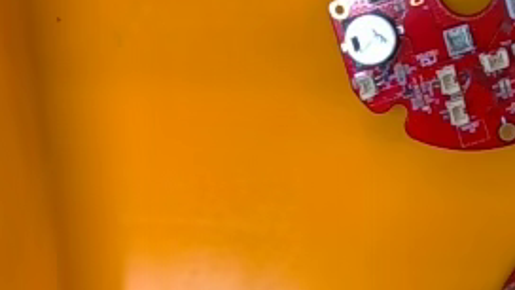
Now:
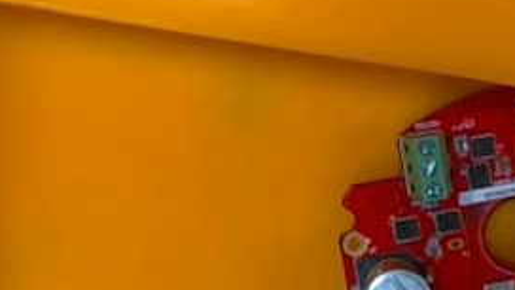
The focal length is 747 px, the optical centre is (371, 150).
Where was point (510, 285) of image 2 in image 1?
[463, 28]
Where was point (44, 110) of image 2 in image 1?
out of view
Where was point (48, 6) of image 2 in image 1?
out of view
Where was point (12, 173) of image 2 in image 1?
out of view
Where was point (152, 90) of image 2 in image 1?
out of view
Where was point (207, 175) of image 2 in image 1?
out of view
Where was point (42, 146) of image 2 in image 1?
out of view
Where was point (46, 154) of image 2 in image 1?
out of view
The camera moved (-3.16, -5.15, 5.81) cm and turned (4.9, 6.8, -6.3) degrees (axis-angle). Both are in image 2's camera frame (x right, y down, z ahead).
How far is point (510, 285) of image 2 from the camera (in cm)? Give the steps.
Match in image 1: (463, 28)
Lens distortion: small
Corrected for the turn = (463, 28) rotated by (-4.9, -6.8, 6.3) degrees = (383, 99)
Shift in y = 99 - 285 = -186 px
Pixels from centre = 99 - 150 = -51 px
Depth = (focal length * move down - pixels from centre * move ahead) / shift = (747 * (-5.15) - (-51) * 5.81) / (-186) = (-3847.05 - (-296.31)) / (-186) = -3550.74 / (-186) = 19.1 cm
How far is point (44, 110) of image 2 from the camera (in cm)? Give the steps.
Match in image 1: out of view, so can't triangulate
Estimated depth ≈ 18.4 cm
